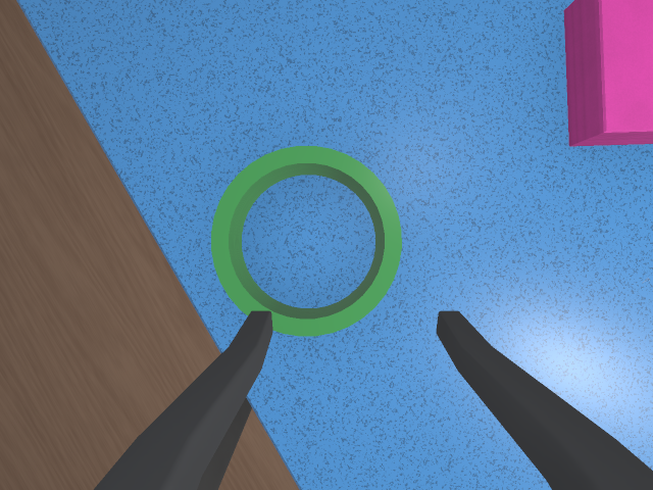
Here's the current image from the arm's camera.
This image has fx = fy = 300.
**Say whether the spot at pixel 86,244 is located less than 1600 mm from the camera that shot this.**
yes

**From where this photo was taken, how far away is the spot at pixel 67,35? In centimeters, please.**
It's 16.5 cm away.

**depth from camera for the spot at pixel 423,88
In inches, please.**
6.7 in or so.

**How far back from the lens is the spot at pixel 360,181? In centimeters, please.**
Roughly 14.4 cm from the viewpoint.

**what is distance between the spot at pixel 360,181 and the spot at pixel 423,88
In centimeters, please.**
Best guess: 7.5 cm.

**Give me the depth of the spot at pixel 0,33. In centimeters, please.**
76.7 cm from the camera.

